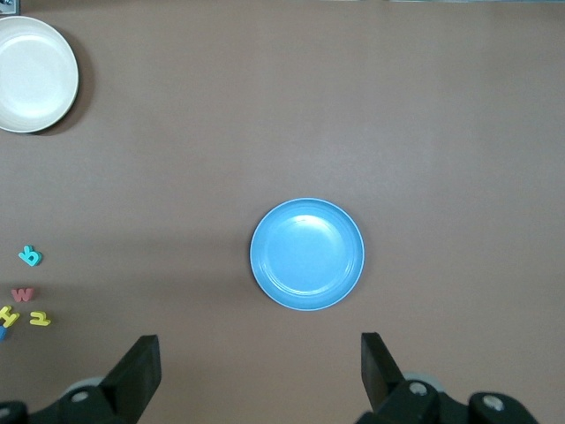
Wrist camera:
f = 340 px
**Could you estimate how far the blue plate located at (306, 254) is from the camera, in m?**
0.609 m

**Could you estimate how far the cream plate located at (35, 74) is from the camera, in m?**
0.607 m

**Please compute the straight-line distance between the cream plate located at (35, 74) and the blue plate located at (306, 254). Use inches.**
22.9 in

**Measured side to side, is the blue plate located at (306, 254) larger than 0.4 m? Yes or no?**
no

